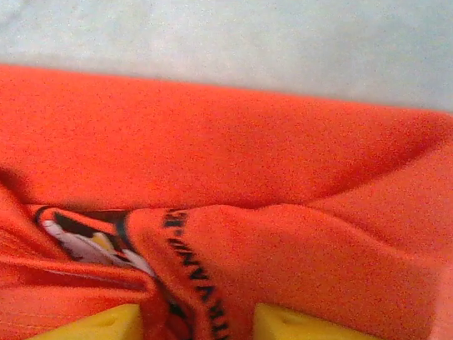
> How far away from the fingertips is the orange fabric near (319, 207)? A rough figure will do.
2 inches
